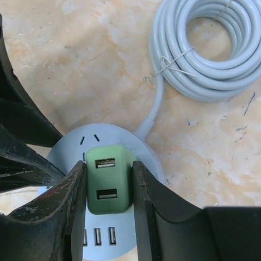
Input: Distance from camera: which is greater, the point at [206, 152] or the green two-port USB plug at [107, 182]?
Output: The point at [206, 152]
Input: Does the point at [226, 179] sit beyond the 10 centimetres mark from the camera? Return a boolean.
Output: True
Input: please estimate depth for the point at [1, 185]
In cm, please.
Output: Around 16.1 centimetres
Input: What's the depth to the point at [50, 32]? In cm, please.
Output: Around 23.4 centimetres
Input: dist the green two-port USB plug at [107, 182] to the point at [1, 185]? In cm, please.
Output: Around 8.5 centimetres
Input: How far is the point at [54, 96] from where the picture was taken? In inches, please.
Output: Around 9.1 inches
